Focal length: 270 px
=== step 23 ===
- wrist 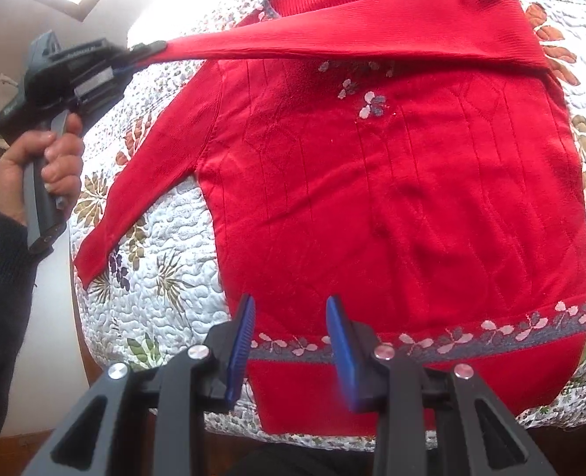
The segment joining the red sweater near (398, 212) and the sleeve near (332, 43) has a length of 0.167 meters.
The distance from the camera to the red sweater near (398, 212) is 0.214 meters.
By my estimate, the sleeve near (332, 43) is 0.200 meters from the camera.
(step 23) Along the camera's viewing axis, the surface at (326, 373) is 0.252 meters out.
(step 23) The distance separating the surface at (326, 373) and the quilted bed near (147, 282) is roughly 0.296 meters.
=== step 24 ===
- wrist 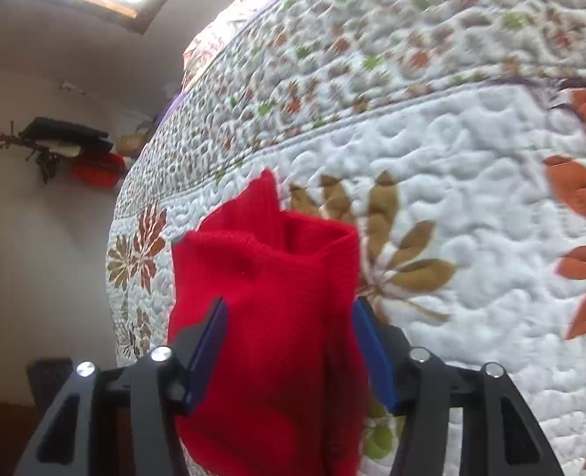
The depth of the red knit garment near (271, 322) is 0.125 meters.
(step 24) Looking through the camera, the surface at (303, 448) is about 0.115 meters away.
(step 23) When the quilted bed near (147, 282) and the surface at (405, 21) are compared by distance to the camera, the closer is the surface at (405, 21).
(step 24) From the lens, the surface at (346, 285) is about 0.125 meters away.
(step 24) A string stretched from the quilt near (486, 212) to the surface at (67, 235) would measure 2.469 meters.
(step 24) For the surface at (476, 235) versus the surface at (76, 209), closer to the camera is the surface at (476, 235).
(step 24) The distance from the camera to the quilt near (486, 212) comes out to 0.090 meters.
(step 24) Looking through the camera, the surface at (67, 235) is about 1.635 meters away.
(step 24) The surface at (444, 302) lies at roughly 0.100 meters from the camera.
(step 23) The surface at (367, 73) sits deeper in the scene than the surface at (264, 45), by 0.030 meters.
